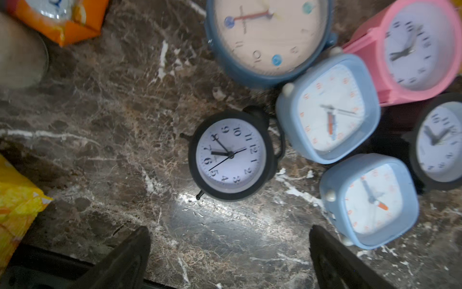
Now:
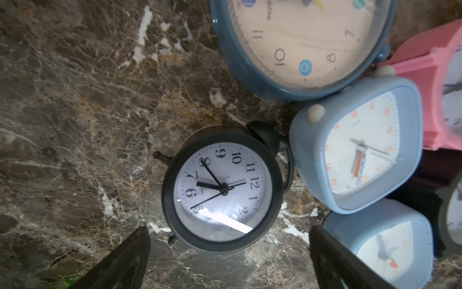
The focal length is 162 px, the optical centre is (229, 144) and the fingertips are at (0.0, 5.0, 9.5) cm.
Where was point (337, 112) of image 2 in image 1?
[302, 85]
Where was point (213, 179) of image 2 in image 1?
[222, 149]
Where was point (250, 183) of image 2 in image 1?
[250, 149]
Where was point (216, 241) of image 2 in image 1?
[230, 193]
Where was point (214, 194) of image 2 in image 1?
[224, 158]
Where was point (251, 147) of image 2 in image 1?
[246, 120]
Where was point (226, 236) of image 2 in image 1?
[237, 189]
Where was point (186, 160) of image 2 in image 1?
[201, 136]
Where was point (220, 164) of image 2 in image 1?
[225, 137]
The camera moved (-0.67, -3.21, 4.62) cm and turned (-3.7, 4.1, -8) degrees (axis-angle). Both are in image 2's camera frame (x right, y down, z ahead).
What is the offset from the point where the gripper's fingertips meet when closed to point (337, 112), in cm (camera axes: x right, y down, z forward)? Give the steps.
Same point in image 1: (302, 85)
Lens distortion: small
Corrected for the turn = (302, 85) rotated by (3.7, -4.1, 8) degrees = (298, 85)
Parallax in x = 298 − 337 = -39 px
Pixels from centre = 298 − 229 = 69 px
Depth = (focal length × move right − pixels from centre × move ahead) / parallax = (162 × (-0.67) − 69 × 4.62) / (-39) = (-108.54 − 318.78) / (-39) = -427.32 / (-39) = 11.0 cm
Right of the camera ≈ 7.4 cm
Down from the camera ≈ -2.0 cm
Offset = (right, down, depth) − fingertips = (7.4, -2.0, 11.0) − (0.0, 5.0, 9.5) = (7.4, -7.0, 1.5) cm
Between the fingers? no
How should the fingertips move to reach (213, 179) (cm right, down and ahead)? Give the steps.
Same point in image 1: (222, 149)
Lens distortion: small
Corrected for the turn = (222, 149) rotated by (3.7, -4.1, 8) degrees = (210, 137)
Parallax in y = 137 − 179 = -42 px
Pixels from centre = 137 − 144 = -7 px
Depth = (focal length × move down − pixels from centre × move ahead) / parallax = (162 × (-3.21) − (-7) × 4.62) / (-42) = (-520.02 − (-32.34)) / (-42) = -487.68 / (-42) = 11.6 cm
Right of the camera = (x − centre x) × depth / focal length = (213 − 229) × 11.6 / 162 = -1.1 cm
Down from the camera = (y − centre y) × depth / focal length = (179 − 144) × 11.6 / 162 = 2.5 cm
Offset = (right, down, depth) − fingertips = (-1.1, 2.5, 11.6) − (0.0, 5.0, 9.5) = (-1.1, -2.5, 2.1) cm
Between the fingers? no
